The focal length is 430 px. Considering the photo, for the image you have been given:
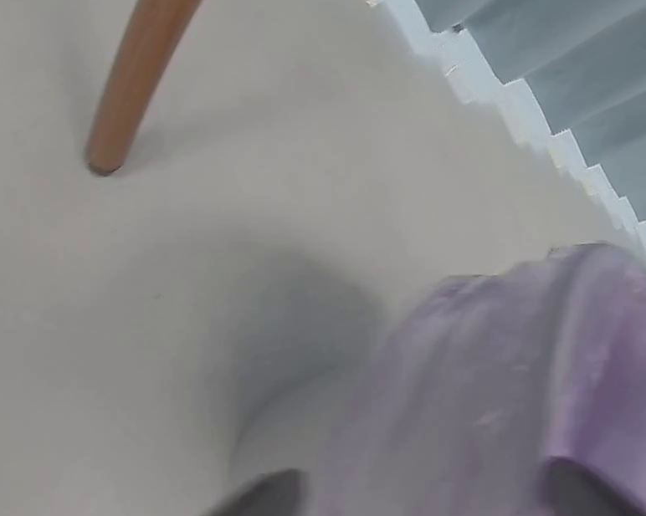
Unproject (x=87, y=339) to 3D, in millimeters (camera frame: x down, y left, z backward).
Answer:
(48, 144, -252)

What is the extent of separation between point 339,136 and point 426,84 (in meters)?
0.238

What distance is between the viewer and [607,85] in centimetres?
67.7

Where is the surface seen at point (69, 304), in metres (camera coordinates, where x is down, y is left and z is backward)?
(0.028, 0.156, -0.252)

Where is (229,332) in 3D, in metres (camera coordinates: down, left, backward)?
(0.052, 0.067, -0.309)

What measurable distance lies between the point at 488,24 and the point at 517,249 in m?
0.392

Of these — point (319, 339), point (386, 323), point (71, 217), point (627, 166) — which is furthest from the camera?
point (627, 166)

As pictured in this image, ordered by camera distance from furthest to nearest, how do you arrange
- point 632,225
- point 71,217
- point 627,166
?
point 632,225 > point 627,166 > point 71,217

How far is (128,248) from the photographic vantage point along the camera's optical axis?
285 mm

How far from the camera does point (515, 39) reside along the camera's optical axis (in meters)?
0.629

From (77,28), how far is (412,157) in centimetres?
37.5

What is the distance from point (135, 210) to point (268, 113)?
0.534 ft

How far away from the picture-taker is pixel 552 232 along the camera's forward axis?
2.346ft

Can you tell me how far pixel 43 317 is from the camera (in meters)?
0.241

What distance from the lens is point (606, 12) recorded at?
516 mm

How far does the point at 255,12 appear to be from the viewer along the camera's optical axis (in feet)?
1.403

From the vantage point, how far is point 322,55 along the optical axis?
1.545 feet

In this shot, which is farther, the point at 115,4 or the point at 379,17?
the point at 379,17

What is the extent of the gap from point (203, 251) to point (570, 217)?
77.2 centimetres

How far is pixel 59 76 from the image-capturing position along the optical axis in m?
0.285

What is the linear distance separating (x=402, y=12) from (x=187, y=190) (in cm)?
48.9

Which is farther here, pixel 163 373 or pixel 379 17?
pixel 379 17
